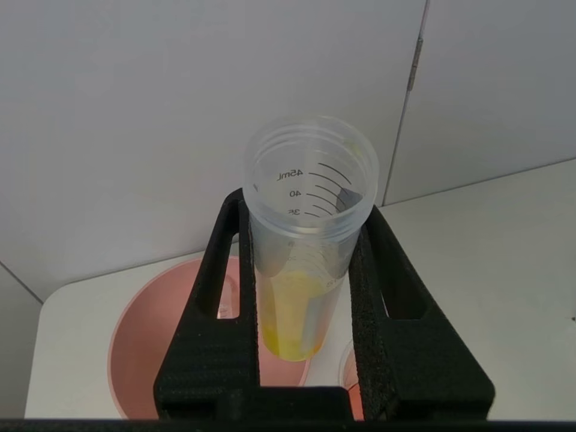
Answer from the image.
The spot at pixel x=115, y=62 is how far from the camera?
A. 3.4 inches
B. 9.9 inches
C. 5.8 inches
B.
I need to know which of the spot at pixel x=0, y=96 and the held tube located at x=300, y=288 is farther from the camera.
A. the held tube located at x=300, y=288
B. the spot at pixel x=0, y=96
B.
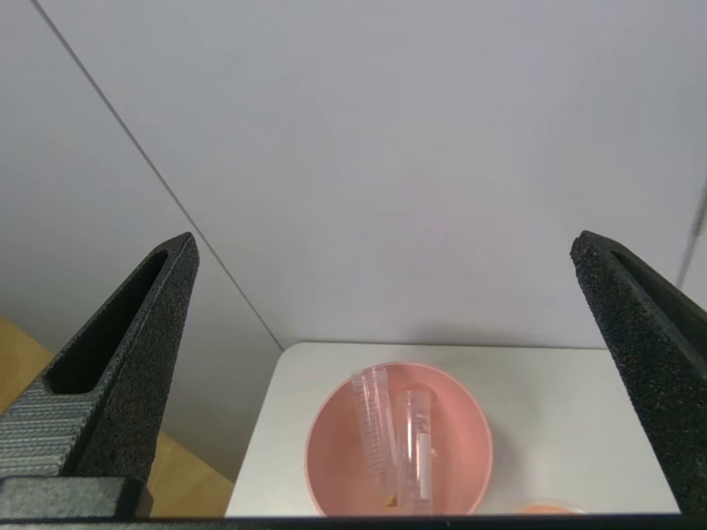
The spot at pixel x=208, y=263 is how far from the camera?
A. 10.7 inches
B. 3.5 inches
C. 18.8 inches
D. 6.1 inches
C.
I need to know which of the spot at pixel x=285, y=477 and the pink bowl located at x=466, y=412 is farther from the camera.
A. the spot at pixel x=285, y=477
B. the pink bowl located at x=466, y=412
A.
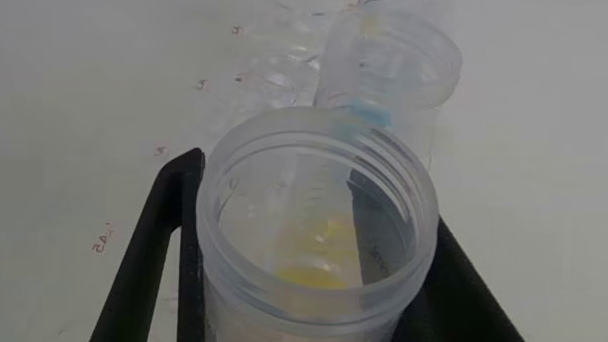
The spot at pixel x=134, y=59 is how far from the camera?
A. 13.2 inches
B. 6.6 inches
A.
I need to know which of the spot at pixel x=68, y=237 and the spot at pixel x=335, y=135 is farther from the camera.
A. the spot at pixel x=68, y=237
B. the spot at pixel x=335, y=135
A.
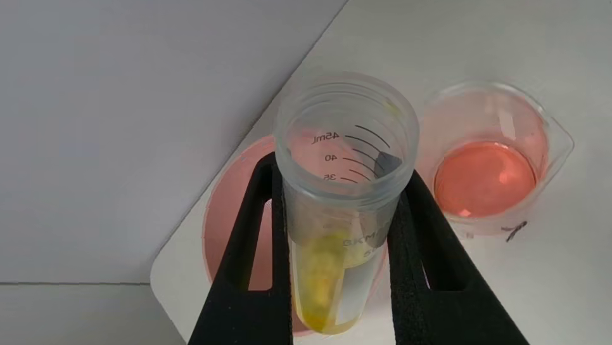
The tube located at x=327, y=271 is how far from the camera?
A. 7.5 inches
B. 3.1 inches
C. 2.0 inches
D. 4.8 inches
D.
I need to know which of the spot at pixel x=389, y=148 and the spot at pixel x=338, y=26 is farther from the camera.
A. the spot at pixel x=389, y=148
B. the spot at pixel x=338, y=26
B.
